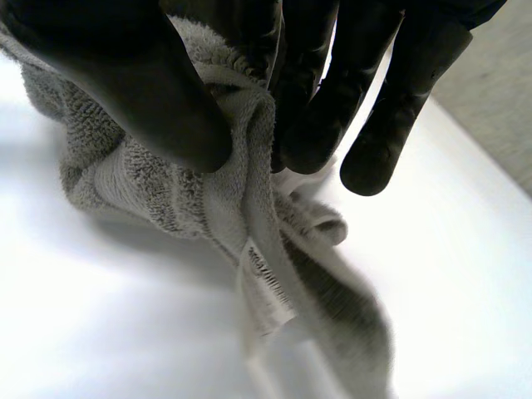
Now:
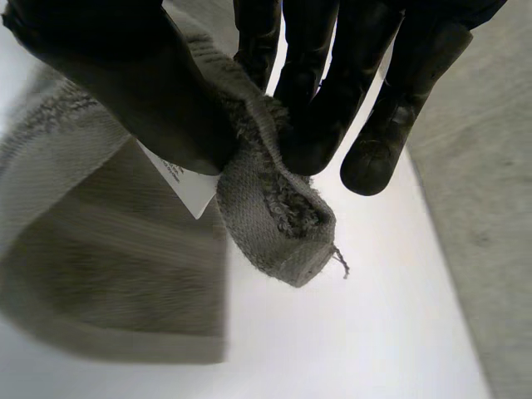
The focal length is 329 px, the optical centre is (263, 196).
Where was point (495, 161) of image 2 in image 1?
out of view
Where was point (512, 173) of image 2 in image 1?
out of view
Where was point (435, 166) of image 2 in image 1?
out of view
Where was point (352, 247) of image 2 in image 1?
[519, 305]
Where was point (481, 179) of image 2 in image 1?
out of view
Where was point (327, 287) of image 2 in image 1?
[519, 362]
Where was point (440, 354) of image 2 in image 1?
out of view
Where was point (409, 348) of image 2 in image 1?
out of view
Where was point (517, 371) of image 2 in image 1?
out of view
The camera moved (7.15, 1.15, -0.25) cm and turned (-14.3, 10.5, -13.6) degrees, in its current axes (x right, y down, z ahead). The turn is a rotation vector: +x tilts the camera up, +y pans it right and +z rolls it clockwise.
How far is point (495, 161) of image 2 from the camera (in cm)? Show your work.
Match in image 1: out of view, so can't triangulate
Depth by eye: about 56.8 cm
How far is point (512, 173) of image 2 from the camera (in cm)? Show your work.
Match in image 1: out of view, so can't triangulate
Depth by eye: about 54.9 cm
